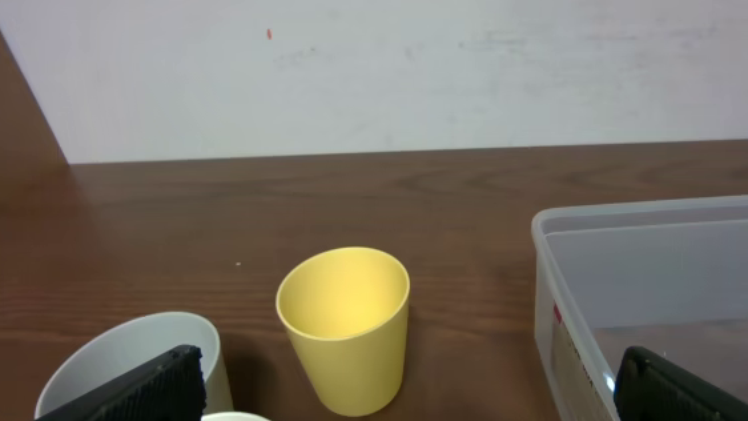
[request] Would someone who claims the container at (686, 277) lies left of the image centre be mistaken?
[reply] yes
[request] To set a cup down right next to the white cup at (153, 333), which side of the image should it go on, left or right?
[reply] left
